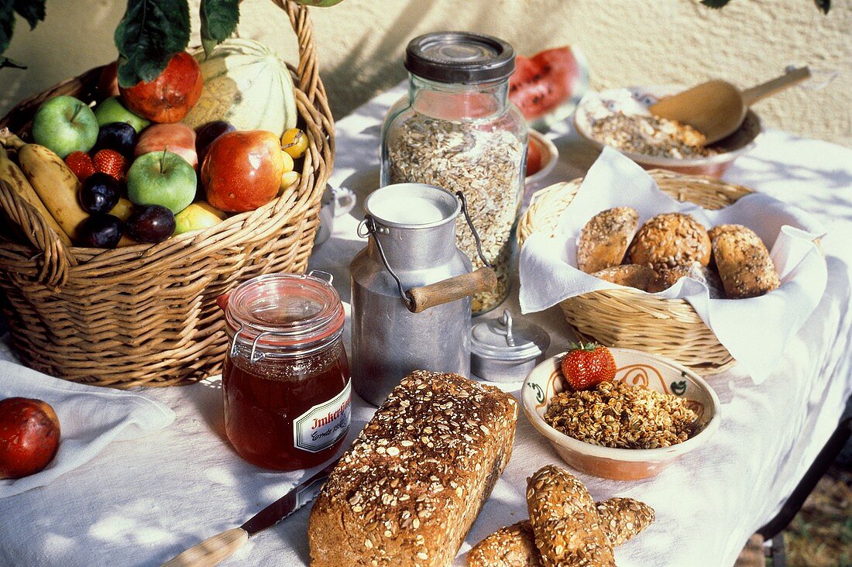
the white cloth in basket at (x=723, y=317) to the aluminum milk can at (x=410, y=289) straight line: 30.2 cm
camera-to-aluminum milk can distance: 112.6 cm
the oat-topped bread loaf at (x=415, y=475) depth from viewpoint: 102.1 cm
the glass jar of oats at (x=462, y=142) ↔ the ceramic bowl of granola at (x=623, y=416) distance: 32.6 cm
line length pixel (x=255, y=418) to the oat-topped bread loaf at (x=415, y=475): 17.0 cm
